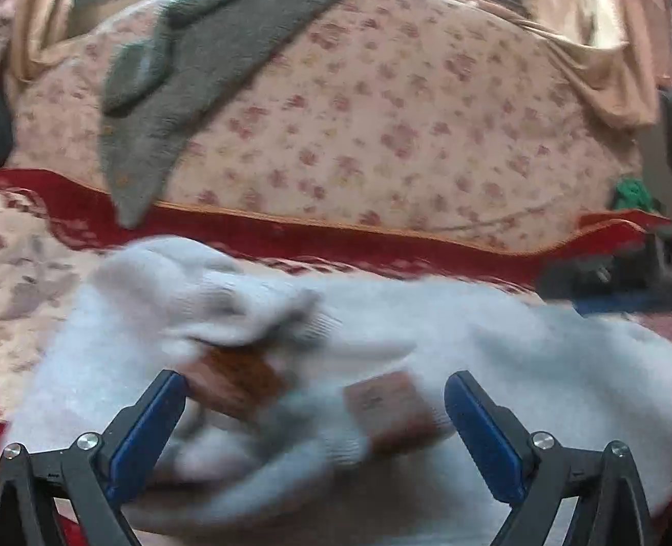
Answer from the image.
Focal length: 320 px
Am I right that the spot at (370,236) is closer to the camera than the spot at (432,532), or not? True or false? false
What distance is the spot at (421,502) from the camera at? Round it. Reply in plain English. From the lens, the spot at (421,502) is about 12 cm away.
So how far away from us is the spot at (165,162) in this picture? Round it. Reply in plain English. The distance between the lens and the spot at (165,162) is 44 cm.
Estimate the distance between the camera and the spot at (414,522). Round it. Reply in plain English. The distance between the lens and the spot at (414,522) is 11 cm.
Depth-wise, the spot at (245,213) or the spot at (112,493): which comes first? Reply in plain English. Out of the spot at (245,213) and the spot at (112,493), closest to the camera is the spot at (112,493).
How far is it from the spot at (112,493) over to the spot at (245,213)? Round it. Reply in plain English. The estimated distance from the spot at (245,213) to the spot at (112,493) is 45 cm.
